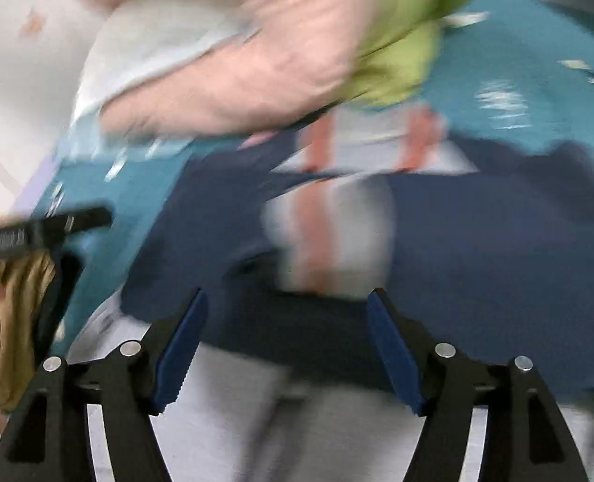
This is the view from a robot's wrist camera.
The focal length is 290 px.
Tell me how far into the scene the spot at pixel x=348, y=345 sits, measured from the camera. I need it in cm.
Roughly 18.0 cm.
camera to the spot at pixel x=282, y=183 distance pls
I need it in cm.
Close to 27.3 cm.
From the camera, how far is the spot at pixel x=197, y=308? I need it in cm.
Approximately 10.4 cm.
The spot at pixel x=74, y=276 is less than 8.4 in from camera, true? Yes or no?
No.
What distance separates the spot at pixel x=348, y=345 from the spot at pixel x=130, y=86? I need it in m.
About 0.412 m apart.
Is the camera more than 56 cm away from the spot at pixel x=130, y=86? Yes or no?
No.
